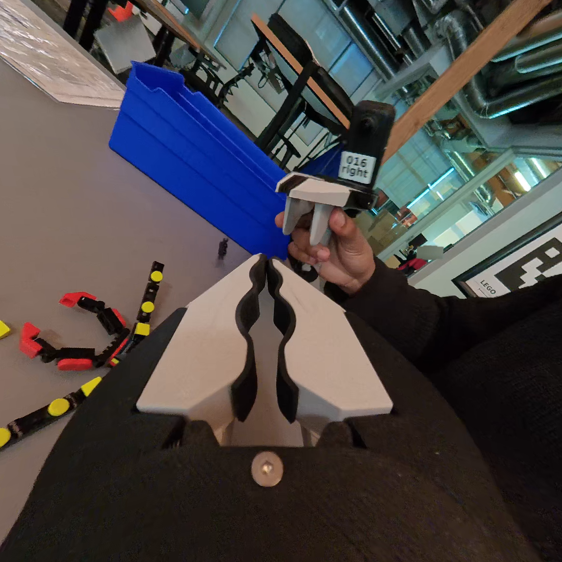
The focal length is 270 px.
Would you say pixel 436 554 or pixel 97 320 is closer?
pixel 436 554

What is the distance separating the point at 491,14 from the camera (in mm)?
2976

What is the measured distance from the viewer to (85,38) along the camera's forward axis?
2.40 metres

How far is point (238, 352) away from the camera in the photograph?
7.8 cm

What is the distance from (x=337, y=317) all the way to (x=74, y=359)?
0.471 ft

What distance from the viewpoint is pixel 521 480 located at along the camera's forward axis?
0.21 meters

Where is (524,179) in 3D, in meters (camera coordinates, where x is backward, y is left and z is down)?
(-3.546, -3.055, -1.273)

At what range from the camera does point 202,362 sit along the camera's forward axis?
75 mm

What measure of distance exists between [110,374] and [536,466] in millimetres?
303

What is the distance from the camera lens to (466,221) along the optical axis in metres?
3.93

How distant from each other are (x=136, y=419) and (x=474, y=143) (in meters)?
6.01

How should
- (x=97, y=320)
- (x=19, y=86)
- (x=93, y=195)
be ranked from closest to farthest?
(x=97, y=320), (x=93, y=195), (x=19, y=86)

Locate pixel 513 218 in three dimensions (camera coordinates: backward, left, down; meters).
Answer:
(-2.590, -2.144, -0.570)

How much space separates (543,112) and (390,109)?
444.5 centimetres

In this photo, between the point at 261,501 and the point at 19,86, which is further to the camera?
the point at 19,86

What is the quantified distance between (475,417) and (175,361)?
31.3 cm

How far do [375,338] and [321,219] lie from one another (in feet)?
0.60

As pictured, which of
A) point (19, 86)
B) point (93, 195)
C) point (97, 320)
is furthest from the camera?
point (19, 86)

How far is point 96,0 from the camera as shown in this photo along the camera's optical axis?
224.0 centimetres

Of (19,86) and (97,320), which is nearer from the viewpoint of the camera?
(97,320)

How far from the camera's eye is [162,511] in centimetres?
4.4

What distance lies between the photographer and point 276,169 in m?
0.55

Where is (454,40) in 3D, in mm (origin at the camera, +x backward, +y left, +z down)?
(-3090, -1895, -2644)
